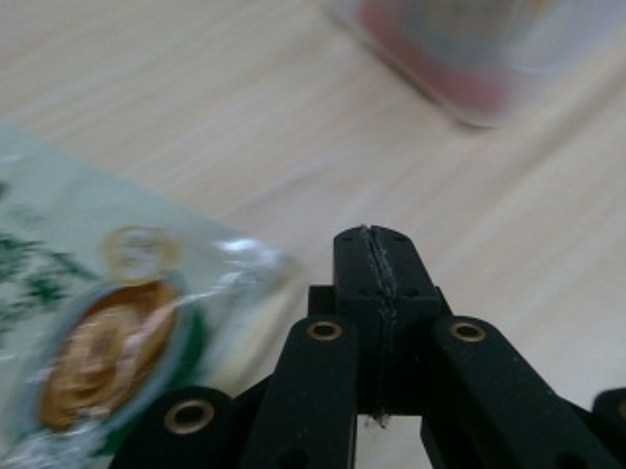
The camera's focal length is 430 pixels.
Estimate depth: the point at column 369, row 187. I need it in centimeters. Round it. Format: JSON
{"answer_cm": 20}
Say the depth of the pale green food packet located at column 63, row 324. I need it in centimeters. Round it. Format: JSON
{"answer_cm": 16}
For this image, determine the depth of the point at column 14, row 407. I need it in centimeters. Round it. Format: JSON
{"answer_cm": 14}
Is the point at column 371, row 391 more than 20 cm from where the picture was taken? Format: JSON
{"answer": false}
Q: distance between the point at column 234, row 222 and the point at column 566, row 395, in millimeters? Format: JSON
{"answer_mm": 155}
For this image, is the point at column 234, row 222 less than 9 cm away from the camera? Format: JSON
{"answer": false}
